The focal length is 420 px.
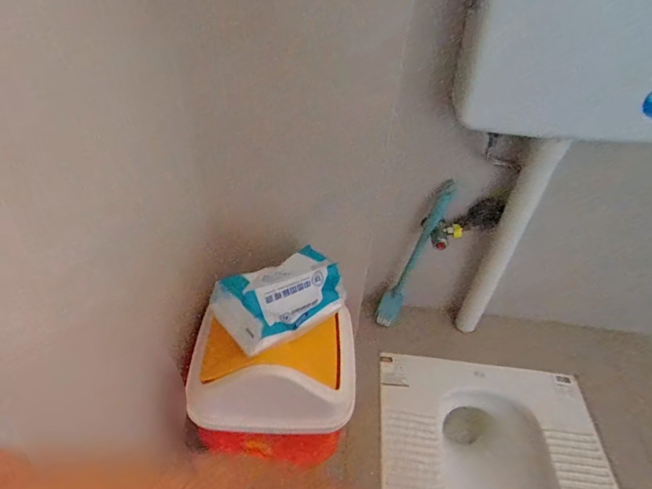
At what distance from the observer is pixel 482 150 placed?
766mm

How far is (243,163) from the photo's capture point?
1030mm

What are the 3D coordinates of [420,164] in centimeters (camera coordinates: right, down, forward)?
(19.1, -16.2, 85.9)

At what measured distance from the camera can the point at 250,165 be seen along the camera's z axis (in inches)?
40.92

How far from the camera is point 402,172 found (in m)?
0.907

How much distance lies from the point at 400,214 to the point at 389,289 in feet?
0.701

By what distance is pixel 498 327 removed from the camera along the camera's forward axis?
109.4cm

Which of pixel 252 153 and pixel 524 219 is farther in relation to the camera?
pixel 252 153

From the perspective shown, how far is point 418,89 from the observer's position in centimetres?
77.3

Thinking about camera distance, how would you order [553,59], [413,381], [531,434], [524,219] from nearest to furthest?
[553,59] < [524,219] < [531,434] < [413,381]

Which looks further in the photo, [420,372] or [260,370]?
[420,372]

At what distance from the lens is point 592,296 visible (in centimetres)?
89.4

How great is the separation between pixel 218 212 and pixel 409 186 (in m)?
0.470

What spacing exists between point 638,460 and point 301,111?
3.751ft

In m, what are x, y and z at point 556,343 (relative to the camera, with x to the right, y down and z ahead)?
(0.564, 0.242, 1.041)

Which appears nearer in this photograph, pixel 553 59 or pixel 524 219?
pixel 553 59

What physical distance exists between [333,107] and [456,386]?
2.344 ft

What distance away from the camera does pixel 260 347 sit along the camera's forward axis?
1.639 ft

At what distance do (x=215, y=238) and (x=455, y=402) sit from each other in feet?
2.328

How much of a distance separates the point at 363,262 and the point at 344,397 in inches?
20.53

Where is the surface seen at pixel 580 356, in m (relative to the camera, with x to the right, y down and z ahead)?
(0.611, 0.268, 1.017)

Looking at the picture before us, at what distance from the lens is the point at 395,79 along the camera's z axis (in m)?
0.807

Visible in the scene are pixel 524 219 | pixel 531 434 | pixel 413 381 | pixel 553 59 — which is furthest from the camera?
pixel 413 381
